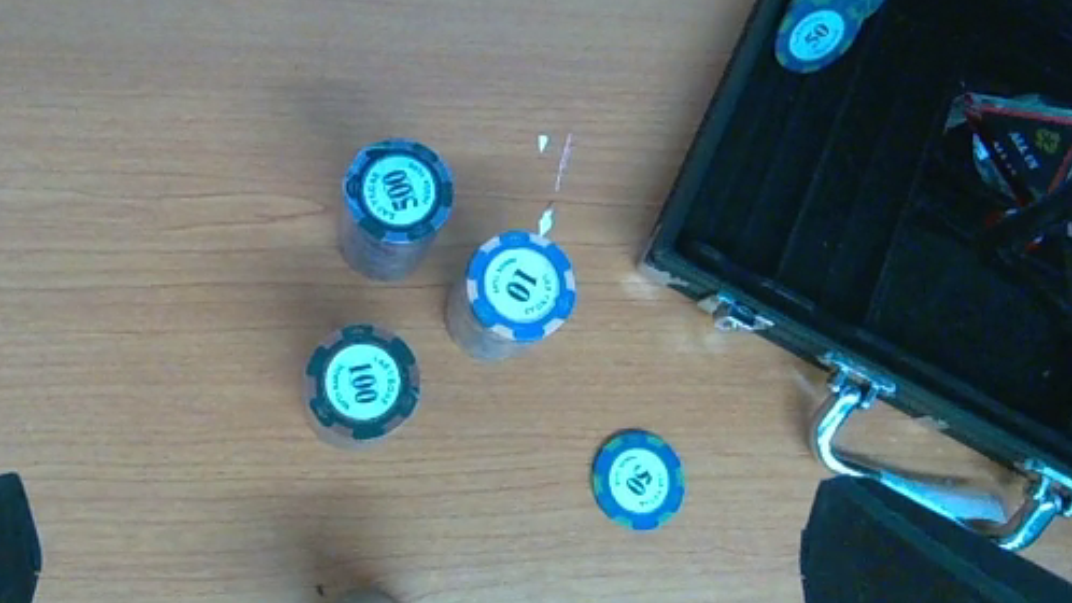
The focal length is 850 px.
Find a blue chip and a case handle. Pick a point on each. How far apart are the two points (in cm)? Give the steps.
Blue chip: at (633, 477), depth ≈ 35.5 cm
Case handle: at (1051, 498), depth ≈ 34.9 cm
Difference across the image ≈ 17.5 cm
Depth difference = 35.5 − 34.9 = 0.6 cm
Total distance = √(difference across the image² + depth difference²) = √(17.5² + 0.6²) = 17.5 cm
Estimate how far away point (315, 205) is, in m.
0.374
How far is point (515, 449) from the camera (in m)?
0.355
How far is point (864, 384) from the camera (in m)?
0.354
